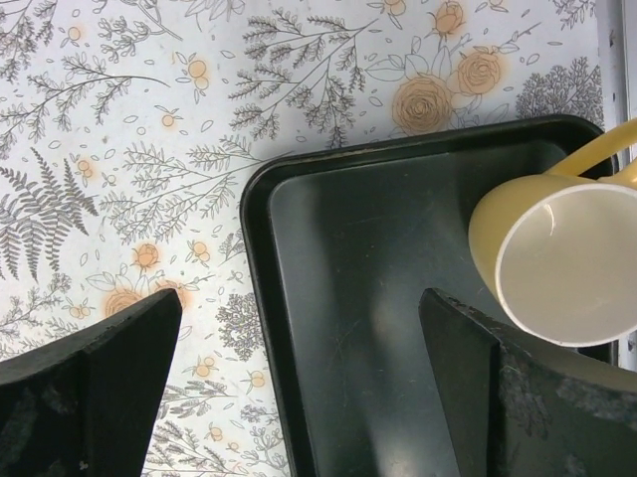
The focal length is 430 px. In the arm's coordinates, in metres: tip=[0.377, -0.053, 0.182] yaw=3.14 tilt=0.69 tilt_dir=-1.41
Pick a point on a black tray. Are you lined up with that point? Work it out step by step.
Black tray: at (357, 211)
Where the gripper would land if it went straight down: (332, 223)
Error right in the image ≈ 0.018 m
Error up in the image ≈ 0.009 m
Image right, in the arm's axes = (cos(yaw), sin(yaw)) = (cos(3.14), sin(3.14)) = (-1.000, 0.002)
Image up, in the arm's axes = (-sin(yaw), cos(yaw)) = (-0.002, -1.000)
Move = error right · image right + error up · image up = 0.018 · (-1.000, 0.002) + 0.009 · (-0.002, -1.000) = (-0.018, -0.009) m
Goal = tip + move = (0.377, -0.053) + (-0.018, -0.009) = (0.359, -0.062) m
Distance to move = √((-0.018)² + (-0.009)²) = 0.02012 m
Lined up (within 0.02 m)? 0.02012 ≥ 0.02, so no
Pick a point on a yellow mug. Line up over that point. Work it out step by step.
Yellow mug: at (574, 240)
Where the gripper would land if it went straight down: (332, 223)
Error right in the image ≈ 0.147 m
Error up in the image ≈ -0.002 m
Image right, in the arm's axes = (cos(yaw), sin(yaw)) = (cos(3.14), sin(3.14)) = (-1.000, 0.002)
Image up, in the arm's axes = (-sin(yaw), cos(yaw)) = (-0.002, -1.000)
Move = error right · image right + error up · image up = 0.147 · (-1.000, 0.002) + (-0.002) · (-0.002, -1.000) = (-0.147, 0.002) m
Goal = tip + move = (0.377, -0.053) + (-0.147, 0.002) = (0.230, -0.051) m
Distance to move = √((-0.147)² + 0.002²) = 0.147 m
Lined up before moving (within 0.02 m)? 0.147 ≥ 0.02, so no
